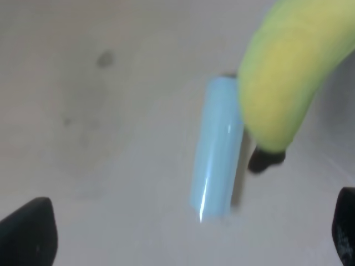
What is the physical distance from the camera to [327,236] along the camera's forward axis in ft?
1.226

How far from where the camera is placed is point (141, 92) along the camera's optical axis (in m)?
0.422

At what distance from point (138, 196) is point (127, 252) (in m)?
0.069

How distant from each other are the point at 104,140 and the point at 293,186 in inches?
9.21

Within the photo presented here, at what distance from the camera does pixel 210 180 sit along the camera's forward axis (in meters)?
0.354

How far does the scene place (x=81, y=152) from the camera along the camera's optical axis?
432 mm

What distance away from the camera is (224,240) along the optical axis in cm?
39.2

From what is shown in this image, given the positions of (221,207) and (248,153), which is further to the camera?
(248,153)

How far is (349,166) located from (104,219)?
29.3 centimetres

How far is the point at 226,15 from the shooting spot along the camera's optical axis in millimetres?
407

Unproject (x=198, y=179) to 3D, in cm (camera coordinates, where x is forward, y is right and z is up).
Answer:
(36.2, 2.2, -5.2)

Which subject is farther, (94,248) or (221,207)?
(94,248)

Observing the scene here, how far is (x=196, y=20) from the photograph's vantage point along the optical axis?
413 millimetres

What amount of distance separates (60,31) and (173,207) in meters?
0.273

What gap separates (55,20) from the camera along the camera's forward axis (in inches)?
17.74

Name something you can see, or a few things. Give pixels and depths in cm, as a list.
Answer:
- banana (283,83): 22.8 cm

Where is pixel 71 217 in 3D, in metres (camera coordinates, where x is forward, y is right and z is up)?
(0.429, -0.133, -0.109)

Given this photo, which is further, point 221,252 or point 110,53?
point 110,53
